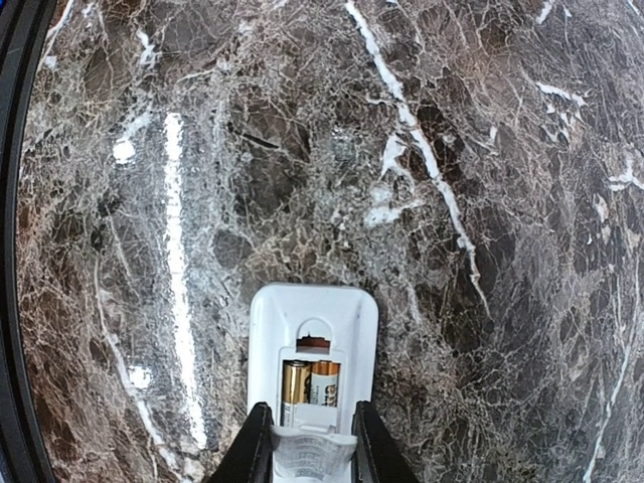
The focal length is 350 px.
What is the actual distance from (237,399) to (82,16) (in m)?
0.24

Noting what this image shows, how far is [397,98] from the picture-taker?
15.0cm

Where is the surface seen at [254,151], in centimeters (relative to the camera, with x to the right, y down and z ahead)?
(-2.6, -4.0, 14.7)

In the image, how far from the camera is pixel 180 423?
0.450 ft

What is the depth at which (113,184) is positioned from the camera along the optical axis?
0.476 ft

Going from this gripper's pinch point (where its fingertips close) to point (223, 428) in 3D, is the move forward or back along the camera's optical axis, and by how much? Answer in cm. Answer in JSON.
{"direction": "forward", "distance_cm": 4.4}

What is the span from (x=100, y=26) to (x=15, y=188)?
0.11 meters

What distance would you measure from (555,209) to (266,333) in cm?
15.4

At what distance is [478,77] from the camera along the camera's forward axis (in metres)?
0.15

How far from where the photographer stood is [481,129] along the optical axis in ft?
0.49

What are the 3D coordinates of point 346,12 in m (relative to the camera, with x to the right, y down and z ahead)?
(0.018, -0.121, 0.154)

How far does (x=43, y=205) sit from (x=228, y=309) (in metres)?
0.12

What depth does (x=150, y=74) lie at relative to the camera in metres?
0.15

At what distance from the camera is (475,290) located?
14.4cm

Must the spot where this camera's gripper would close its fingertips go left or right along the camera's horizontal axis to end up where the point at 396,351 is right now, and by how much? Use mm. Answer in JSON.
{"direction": "right", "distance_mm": 36}

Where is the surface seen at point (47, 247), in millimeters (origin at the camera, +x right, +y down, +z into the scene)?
(-137, 3, 142)

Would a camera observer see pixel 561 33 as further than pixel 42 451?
Yes

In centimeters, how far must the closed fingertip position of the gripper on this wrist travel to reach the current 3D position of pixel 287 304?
4.3

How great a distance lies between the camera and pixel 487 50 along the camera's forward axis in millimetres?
154

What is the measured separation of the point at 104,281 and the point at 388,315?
0.13m

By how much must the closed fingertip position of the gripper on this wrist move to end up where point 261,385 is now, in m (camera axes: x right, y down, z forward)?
(-0.020, 0.002, 0.027)

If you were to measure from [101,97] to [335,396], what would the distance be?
183 mm

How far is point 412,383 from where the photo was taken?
0.461 ft
